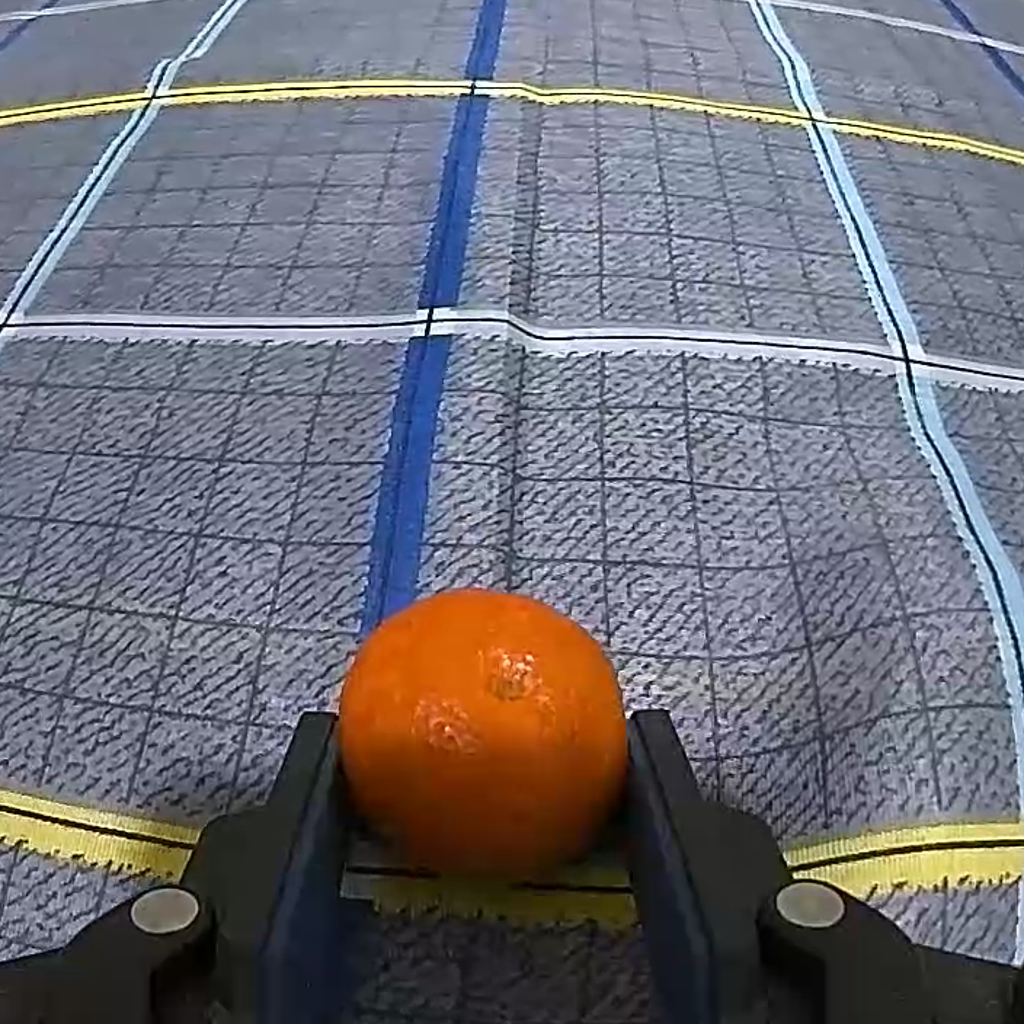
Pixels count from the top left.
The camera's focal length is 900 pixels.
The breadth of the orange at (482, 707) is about 1.4 in.
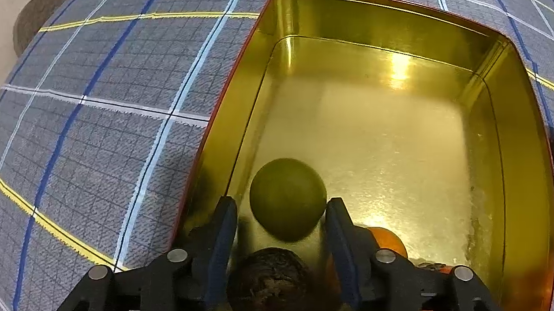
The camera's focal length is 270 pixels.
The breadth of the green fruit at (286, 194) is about 1.2 in.
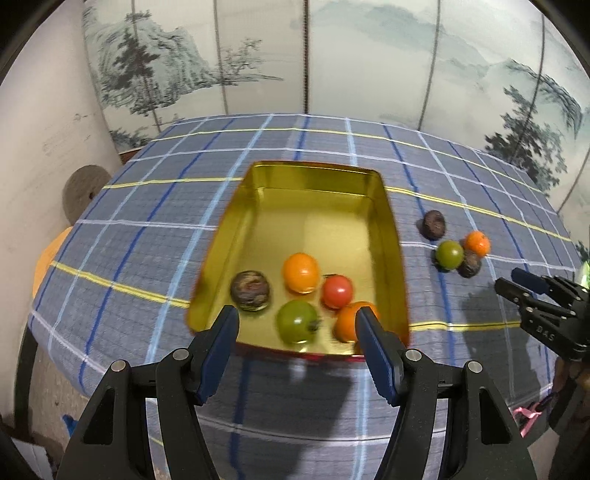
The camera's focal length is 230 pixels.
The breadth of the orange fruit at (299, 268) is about 1.3 in.
